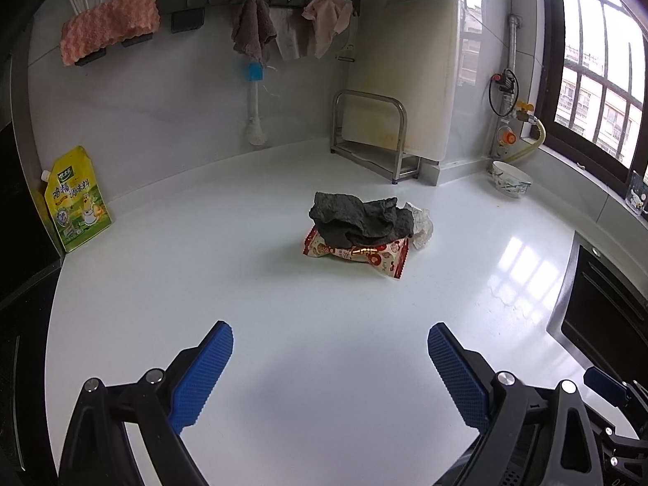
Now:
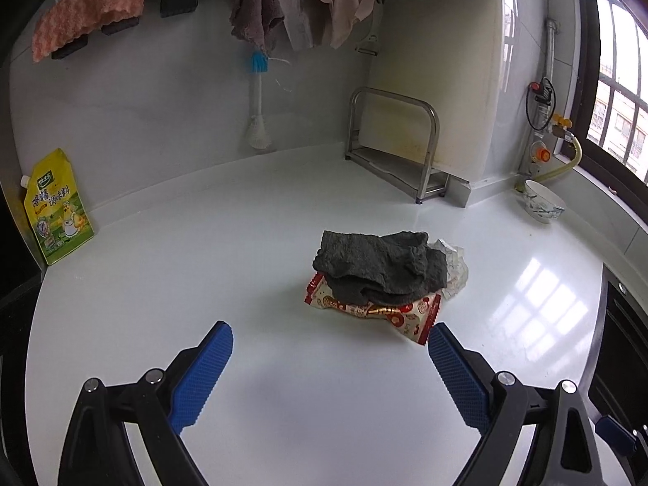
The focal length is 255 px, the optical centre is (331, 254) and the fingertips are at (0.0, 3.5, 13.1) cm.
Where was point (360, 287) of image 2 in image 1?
[344, 231]
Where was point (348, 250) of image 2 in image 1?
[334, 203]
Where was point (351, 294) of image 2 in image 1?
[338, 238]
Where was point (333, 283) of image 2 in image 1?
[323, 230]
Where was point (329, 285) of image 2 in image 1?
[321, 235]
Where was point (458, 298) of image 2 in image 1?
[427, 250]
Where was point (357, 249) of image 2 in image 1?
[341, 203]
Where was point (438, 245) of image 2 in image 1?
[406, 206]
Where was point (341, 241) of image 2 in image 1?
[329, 198]
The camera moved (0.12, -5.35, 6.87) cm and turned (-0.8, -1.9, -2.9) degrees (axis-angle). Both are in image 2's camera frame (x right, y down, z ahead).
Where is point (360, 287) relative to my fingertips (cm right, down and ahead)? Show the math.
Same point in image 1: (344, 231)
Lens distortion: small
Corrected for the turn = (344, 231) rotated by (0.8, 1.9, 2.9) degrees = (354, 228)
Shift in y = 228 - 287 = -59 px
Pixels from centre = 228 - 254 = -26 px
Depth = (focal length × move down - pixels from centre × move ahead) / shift = (255 × (-5.35) - (-26) × 6.87) / (-59) = (-1364.25 - (-178.62)) / (-59) = -1185.63 / (-59) = 20.1 cm
Right of the camera = (x - centre x) × depth / focal length = (360 - 331) × 20.1 / 255 = 2.3 cm
Down from the camera = (y - centre y) × depth / focal length = (287 - 254) × 20.1 / 255 = 2.6 cm
Offset = (right, down, depth) - fingertips = (2.3, 2.6, 20.1) - (0.0, 3.5, 13.1) = (2.3, -0.9, 7.0) cm
Would closing now pinch that exact spot? no
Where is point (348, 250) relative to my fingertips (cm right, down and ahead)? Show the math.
Same point in image 1: (334, 203)
Lens distortion: small
Corrected for the turn = (334, 203) rotated by (0.8, 1.9, 2.9) degrees = (345, 200)
Shift in y = 200 - 250 = -50 px
Pixels from centre = 200 - 254 = -54 px
Depth = (focal length × move down - pixels from centre × move ahead) / shift = (255 × (-5.35) - (-54) × 6.87) / (-50) = (-1364.25 - (-370.98)) / (-50) = -993.27 / (-50) = 19.9 cm
Right of the camera = (x - centre x) × depth / focal length = (348 - 331) × 19.9 / 255 = 1.3 cm
Down from the camera = (y - centre y) × depth / focal length = (250 - 254) × 19.9 / 255 = -0.3 cm
Offset = (right, down, depth) - fingertips = (1.3, -0.3, 19.9) - (0.0, 3.5, 13.1) = (1.3, -3.8, 6.8) cm
Would closing now pinch that exact spot? no
